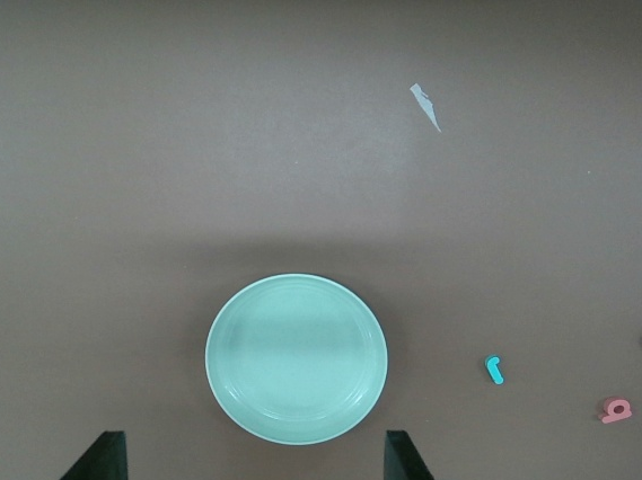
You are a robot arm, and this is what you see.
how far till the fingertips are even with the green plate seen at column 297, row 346 13in forward.
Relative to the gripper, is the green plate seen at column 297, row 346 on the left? No.
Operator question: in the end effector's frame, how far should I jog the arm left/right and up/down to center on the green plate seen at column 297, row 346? 1in right and 2in down.
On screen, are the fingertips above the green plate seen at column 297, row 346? No.
